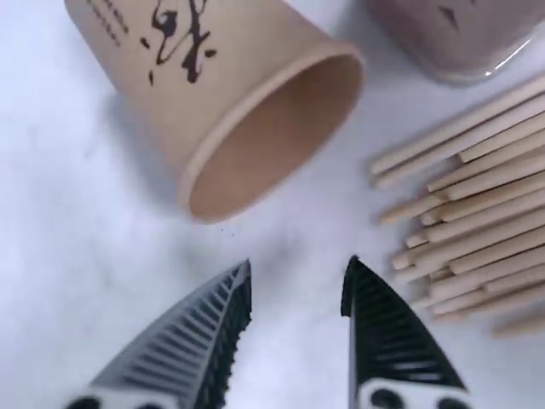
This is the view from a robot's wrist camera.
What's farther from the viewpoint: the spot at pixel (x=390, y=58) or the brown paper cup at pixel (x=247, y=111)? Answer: The spot at pixel (x=390, y=58).
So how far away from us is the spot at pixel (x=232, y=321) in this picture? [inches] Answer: 4.2 inches.
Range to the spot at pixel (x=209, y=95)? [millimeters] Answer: 92 millimeters.
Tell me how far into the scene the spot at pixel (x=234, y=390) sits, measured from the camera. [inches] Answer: 6.6 inches.
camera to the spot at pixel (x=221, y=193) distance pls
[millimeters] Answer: 144 millimeters.
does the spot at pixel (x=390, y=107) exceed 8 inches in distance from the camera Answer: No.
